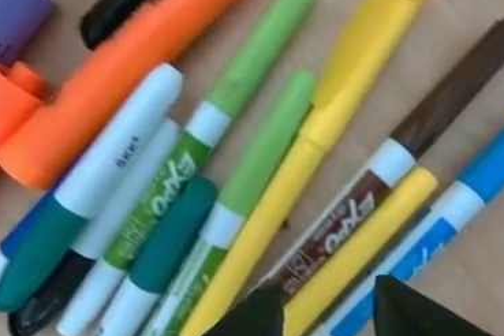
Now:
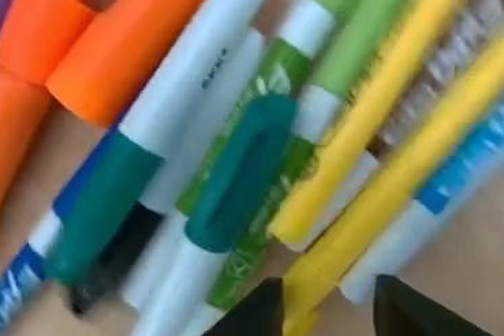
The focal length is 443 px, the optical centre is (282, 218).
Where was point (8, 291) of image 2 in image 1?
out of view
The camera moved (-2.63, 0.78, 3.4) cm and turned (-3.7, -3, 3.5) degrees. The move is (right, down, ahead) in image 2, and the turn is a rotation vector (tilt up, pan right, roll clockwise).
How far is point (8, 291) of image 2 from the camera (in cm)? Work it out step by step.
Match in image 1: out of view, so can't triangulate
Depth by eye ≈ 12.0 cm
